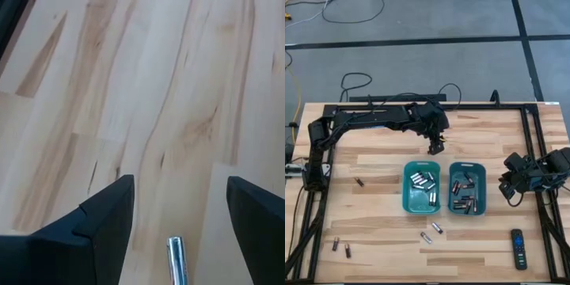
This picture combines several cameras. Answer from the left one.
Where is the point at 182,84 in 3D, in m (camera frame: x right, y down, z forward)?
(0.039, -0.057, 0.250)

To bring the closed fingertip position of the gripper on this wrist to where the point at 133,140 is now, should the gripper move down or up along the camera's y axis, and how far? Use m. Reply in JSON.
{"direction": "up", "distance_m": 0.022}

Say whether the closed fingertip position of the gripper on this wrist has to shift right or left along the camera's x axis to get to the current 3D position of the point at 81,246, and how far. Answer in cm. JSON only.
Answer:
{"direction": "left", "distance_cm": 3.0}

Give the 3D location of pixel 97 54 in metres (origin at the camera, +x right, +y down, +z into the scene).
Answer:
(-0.045, -0.090, 0.265)

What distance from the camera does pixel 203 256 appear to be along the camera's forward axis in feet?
0.659

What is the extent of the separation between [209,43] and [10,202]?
24.1 cm

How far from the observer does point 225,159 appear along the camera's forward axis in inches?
8.83

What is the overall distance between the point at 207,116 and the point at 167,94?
0.044 metres

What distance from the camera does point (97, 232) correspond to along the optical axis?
0.062 m

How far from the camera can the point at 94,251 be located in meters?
0.060

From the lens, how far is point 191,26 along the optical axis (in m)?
0.271

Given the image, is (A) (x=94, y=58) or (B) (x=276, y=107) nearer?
(B) (x=276, y=107)

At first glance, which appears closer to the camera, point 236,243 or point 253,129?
point 236,243

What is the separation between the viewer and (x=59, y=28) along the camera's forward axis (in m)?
0.277

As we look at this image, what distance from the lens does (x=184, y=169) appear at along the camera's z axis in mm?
224

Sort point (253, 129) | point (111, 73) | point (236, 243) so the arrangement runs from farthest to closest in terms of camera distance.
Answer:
point (111, 73), point (253, 129), point (236, 243)

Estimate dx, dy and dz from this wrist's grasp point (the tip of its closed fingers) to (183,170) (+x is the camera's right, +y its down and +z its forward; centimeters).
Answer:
(1.8, 0.4, 11.5)

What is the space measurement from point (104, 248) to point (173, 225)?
0.152 metres

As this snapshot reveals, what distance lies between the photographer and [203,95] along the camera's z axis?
24.5 centimetres

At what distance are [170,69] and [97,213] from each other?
210mm

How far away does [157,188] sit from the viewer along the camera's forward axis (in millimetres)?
220

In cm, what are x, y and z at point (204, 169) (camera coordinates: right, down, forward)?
(5.5, 2.3, 22.3)

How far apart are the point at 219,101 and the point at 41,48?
18.7cm

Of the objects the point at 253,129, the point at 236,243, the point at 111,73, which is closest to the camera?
the point at 236,243

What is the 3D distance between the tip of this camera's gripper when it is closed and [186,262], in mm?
120

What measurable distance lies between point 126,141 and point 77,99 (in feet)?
0.211

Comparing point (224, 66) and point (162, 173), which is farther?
point (224, 66)
